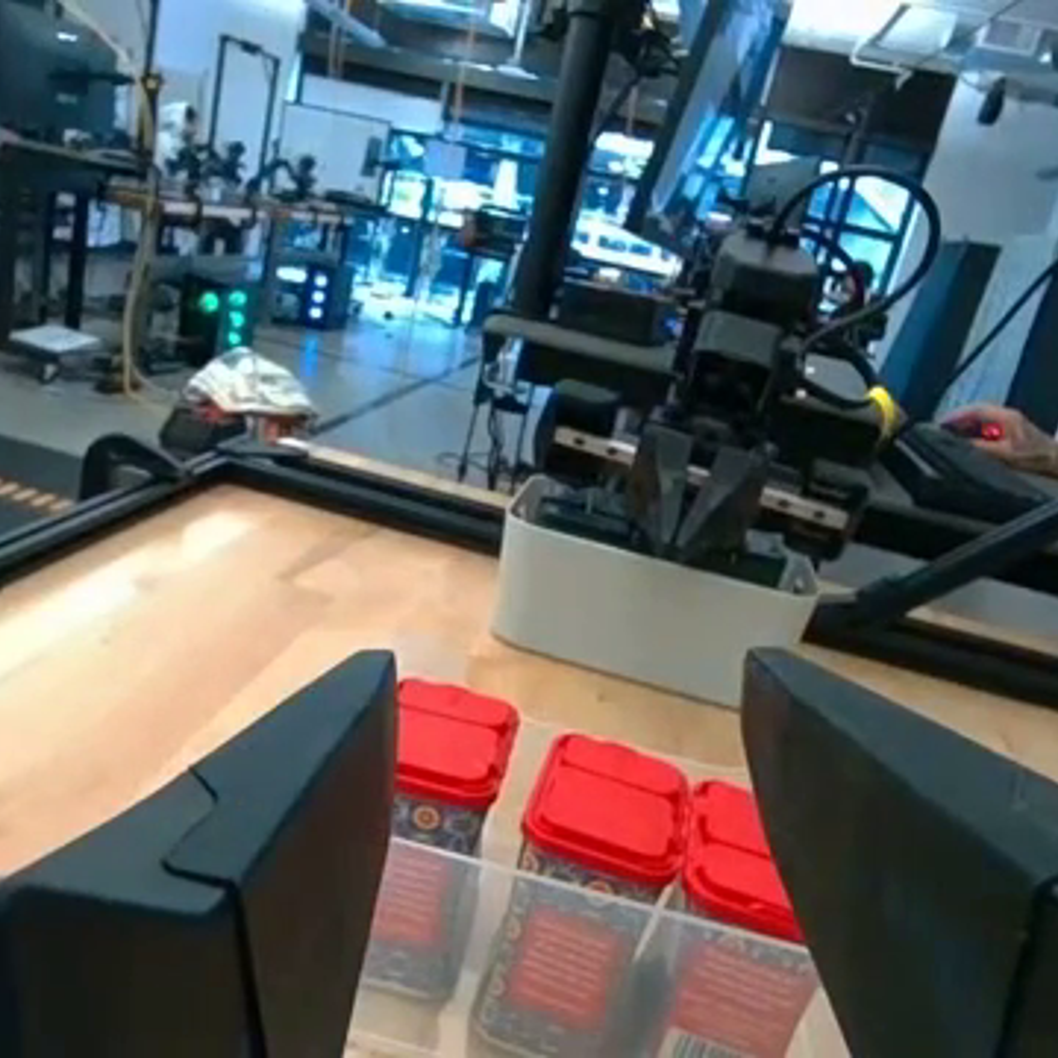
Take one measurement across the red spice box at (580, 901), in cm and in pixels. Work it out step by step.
Real size ≈ 3.8 cm
Edge pixels: (516, 885), (647, 919)
Size in pixels = √((647 − 516)² + (919 − 885)²) = 135 px
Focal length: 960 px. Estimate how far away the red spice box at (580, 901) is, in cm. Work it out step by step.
Depth = focal length × real size / size in pixels = 960 × 3.8 / 135 = 27.0 cm
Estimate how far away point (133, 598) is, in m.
0.550
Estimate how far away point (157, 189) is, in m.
4.250
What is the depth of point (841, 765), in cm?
8.0
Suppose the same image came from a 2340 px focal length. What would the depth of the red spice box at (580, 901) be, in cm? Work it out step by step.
Depth = focal length × real size / size in pixels = 2340 × 3.8 / 135 = 65.9 cm
